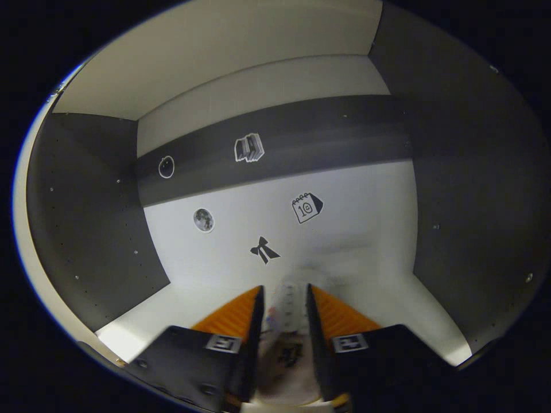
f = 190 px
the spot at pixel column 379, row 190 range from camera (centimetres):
21.6
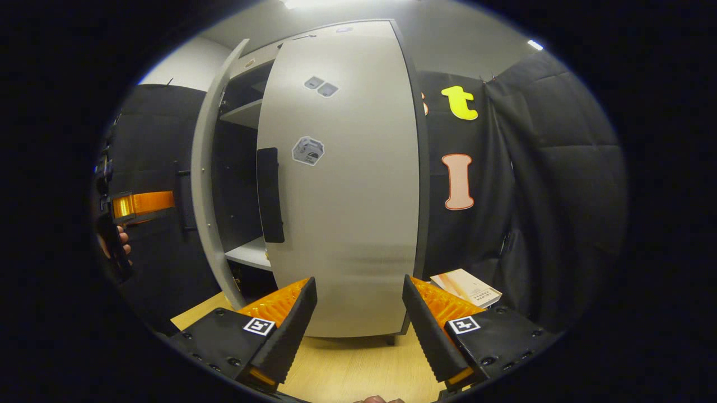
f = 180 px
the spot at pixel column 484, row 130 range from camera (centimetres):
70.1
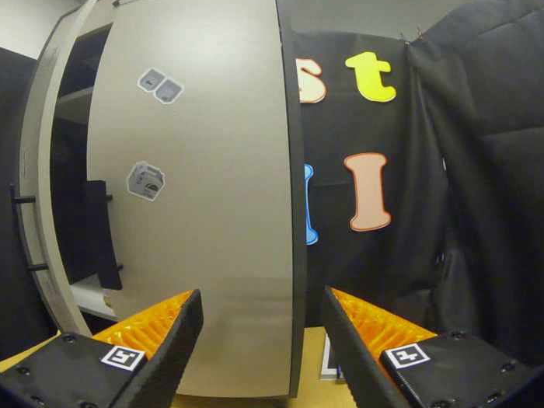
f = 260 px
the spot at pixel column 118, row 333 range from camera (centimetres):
8.4
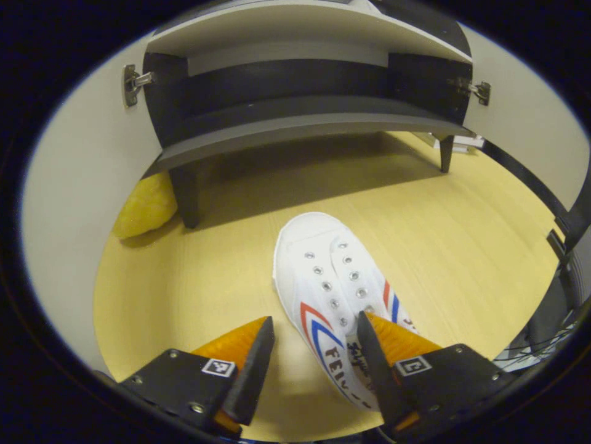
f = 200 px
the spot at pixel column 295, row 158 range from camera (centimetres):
34.5
